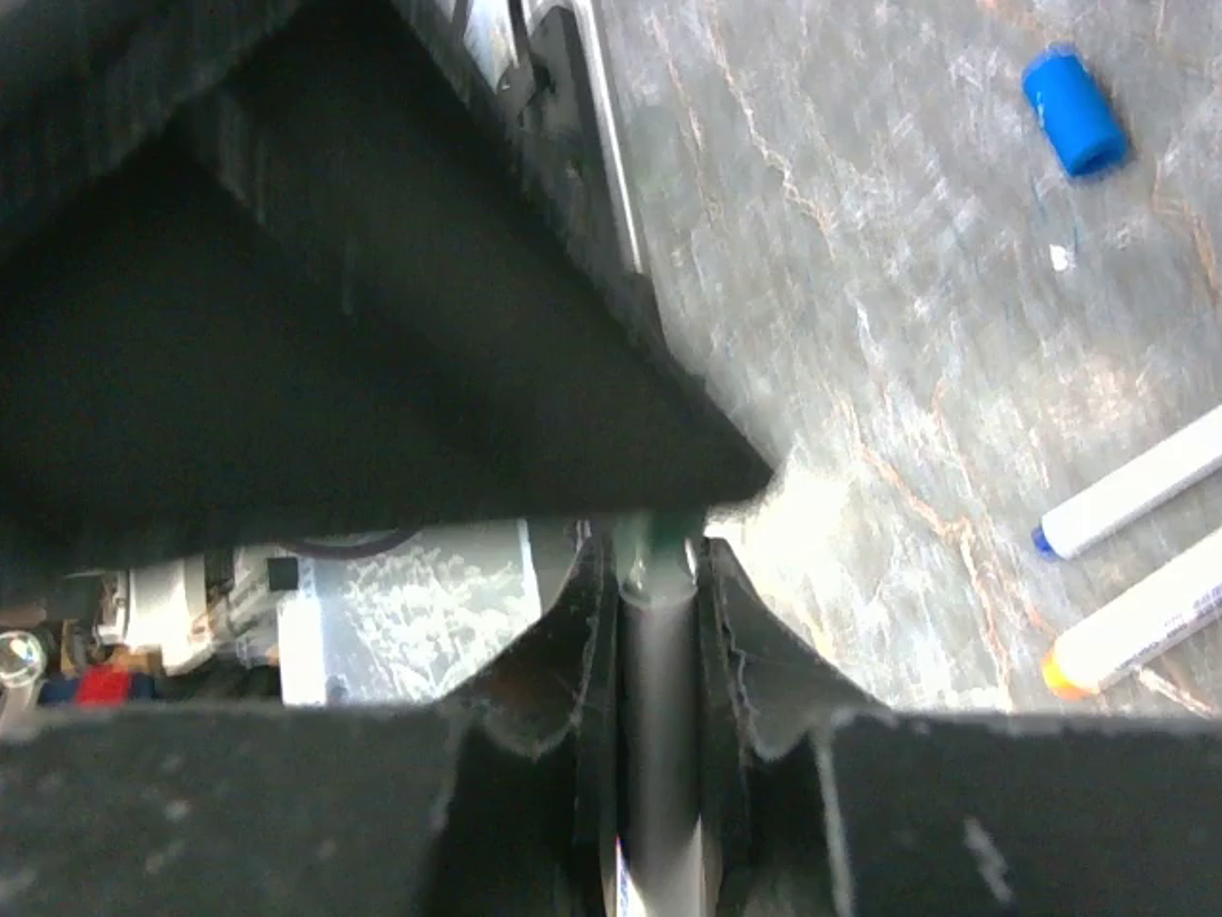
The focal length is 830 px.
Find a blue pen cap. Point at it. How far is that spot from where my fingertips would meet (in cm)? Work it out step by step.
Where the fingertips would meet: at (664, 554), depth ~ 15.0 cm
Blue pen cap: at (1079, 125), depth ~ 20.3 cm
Forward = object depth - fingertip depth = 20.3 - 15.0 = 5.3 cm
Right of the fingertips ~ 10.2 cm
Down from the fingertips ~ -10.0 cm
Straight-line distance = sqrt(forward**2 + right**2 + down**2) = sqrt(5.3**2 + 10.2**2 + (-10.0)**2) = 15.2 cm
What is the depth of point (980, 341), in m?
0.236
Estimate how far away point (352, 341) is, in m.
0.081
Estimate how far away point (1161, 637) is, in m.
0.198
